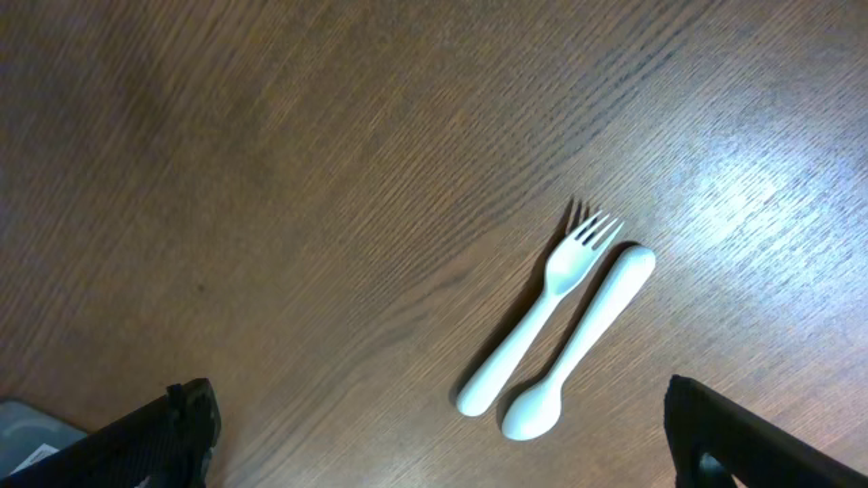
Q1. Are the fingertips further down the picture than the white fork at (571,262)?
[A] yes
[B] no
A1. A

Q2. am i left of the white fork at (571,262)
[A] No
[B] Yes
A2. B

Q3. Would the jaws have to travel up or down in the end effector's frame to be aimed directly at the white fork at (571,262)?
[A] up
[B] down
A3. B

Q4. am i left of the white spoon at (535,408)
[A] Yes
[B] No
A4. A

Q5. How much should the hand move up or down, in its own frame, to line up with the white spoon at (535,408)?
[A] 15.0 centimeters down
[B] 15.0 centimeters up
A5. A

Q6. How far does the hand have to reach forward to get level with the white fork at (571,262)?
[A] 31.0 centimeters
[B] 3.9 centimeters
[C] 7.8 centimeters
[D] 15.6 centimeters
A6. D

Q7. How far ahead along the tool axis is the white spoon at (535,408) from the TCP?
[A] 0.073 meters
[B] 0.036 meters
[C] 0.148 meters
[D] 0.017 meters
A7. C

